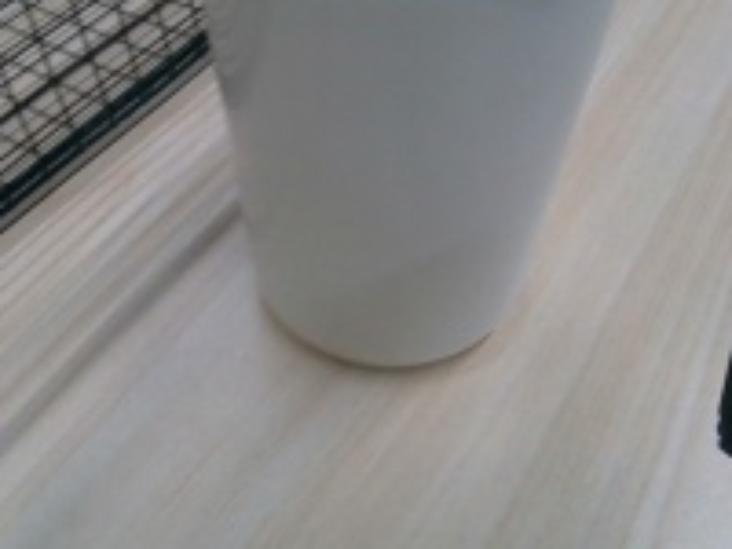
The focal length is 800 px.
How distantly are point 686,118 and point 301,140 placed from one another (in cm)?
15.0

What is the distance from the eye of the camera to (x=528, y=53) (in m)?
0.11

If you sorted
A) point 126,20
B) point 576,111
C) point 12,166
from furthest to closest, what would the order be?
1. point 126,20
2. point 12,166
3. point 576,111

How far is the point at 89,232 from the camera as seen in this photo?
0.20 metres

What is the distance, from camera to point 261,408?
174 mm

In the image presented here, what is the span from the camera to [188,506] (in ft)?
0.52

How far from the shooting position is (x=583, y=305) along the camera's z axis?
194mm

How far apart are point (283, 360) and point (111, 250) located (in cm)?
5.7

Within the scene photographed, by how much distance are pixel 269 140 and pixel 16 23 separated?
0.584 feet

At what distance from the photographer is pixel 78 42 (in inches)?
10.05

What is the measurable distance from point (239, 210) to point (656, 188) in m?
0.11

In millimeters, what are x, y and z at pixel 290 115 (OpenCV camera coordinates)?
(-12, -26, 126)

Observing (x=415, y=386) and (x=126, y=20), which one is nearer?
(x=415, y=386)

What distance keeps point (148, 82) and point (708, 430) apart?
0.18 m

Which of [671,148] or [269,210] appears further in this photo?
[671,148]

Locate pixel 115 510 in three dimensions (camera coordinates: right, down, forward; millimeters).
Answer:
(-51, 48, 158)

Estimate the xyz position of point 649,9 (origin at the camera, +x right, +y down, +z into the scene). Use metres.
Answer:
(0.094, -0.089, 0.271)

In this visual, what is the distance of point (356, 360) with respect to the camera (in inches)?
6.99

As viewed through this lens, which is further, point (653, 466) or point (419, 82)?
point (653, 466)

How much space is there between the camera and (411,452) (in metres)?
0.17

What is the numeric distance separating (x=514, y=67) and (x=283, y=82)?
34 mm

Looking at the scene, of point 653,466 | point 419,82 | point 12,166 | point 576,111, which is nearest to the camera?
point 419,82

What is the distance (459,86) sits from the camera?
0.378 ft
